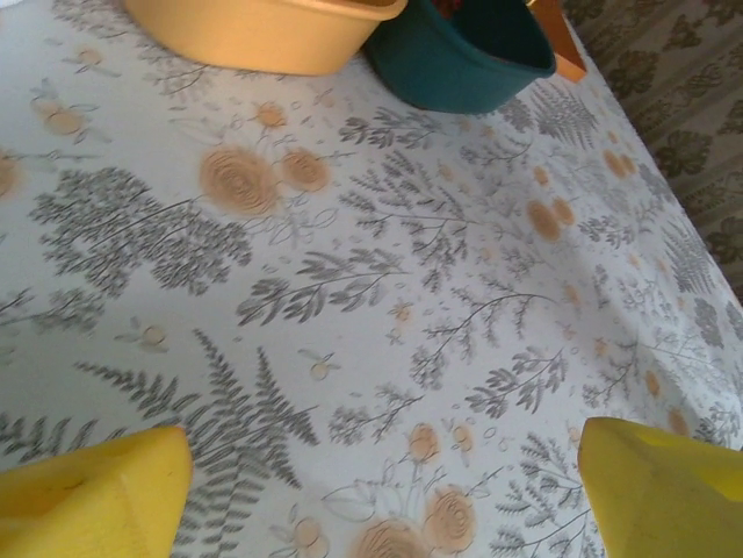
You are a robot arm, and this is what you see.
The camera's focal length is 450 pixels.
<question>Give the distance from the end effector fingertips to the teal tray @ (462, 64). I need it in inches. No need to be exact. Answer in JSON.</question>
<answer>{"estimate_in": 11}</answer>
